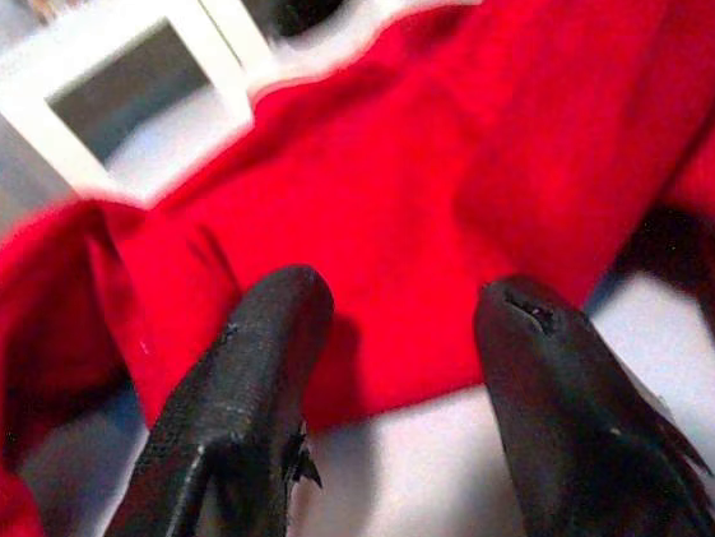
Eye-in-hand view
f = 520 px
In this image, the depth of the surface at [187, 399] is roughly 0.06 meters.
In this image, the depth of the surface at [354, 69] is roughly 0.22 meters.
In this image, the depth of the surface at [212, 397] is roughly 0.06 meters.
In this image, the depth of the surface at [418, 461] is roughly 0.10 meters.
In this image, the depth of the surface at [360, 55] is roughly 0.22 meters.
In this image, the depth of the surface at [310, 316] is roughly 0.09 meters.
